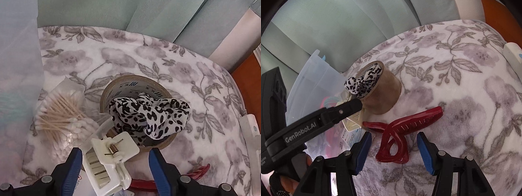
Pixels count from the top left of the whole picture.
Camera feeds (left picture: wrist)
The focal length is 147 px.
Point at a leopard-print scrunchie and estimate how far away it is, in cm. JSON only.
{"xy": [148, 113], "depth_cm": 10.6}
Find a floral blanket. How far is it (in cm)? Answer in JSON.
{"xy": [175, 63], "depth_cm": 26.3}
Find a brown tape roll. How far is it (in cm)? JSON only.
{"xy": [115, 90], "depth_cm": 15.0}
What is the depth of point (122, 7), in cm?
21.4
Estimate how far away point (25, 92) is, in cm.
13.6
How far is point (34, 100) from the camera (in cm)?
16.5
